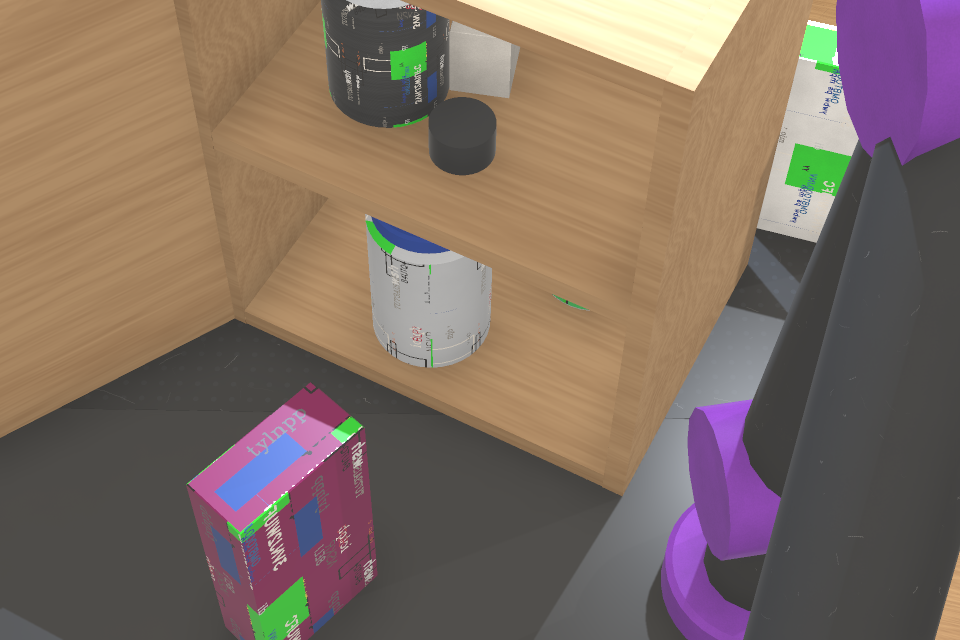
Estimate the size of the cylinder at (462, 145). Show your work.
Physical size ~ 4.7 cm
Edge pixels: (462, 97), (462, 174)
Size in pixels = 174 - 97 = 77 px
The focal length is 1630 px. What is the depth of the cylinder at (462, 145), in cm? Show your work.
Distance = focal length * physical size / size in pixels = 1630 * 4.7 / 77 = 99.5 cm
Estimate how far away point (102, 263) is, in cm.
102.4
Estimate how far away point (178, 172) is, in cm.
100.3
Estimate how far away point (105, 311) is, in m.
1.060
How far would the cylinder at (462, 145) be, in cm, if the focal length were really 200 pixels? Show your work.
Distance = focal length * physical size / size in pixels = 200 * 4.7 / 77 = 12.2 cm
